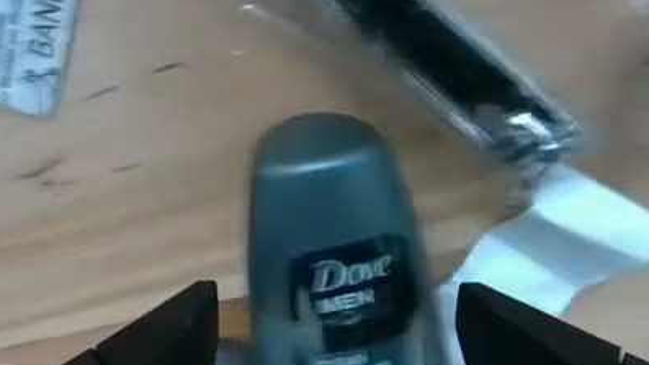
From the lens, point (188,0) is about 0.105 m away.
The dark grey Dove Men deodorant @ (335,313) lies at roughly 0.107 m from the camera.
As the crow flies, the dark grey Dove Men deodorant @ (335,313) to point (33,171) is 0.080 m.
